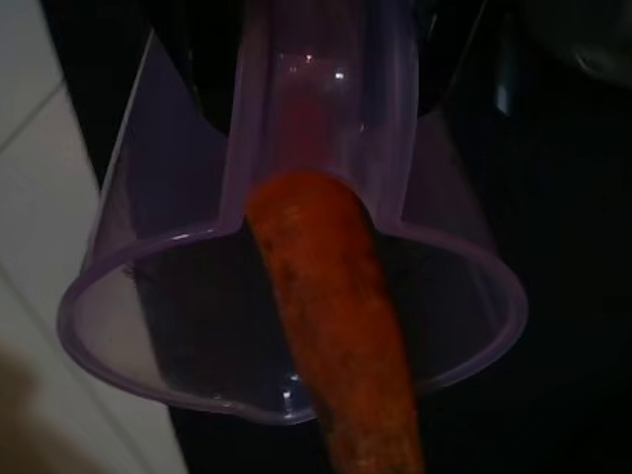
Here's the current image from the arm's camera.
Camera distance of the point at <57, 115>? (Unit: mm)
768 mm.
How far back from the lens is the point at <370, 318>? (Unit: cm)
11.1 cm.
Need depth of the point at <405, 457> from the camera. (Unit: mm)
118 mm.
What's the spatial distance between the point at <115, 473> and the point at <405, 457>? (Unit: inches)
31.1 in.
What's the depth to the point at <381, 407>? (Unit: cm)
11.5 cm.
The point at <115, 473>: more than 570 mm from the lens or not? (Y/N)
Y.
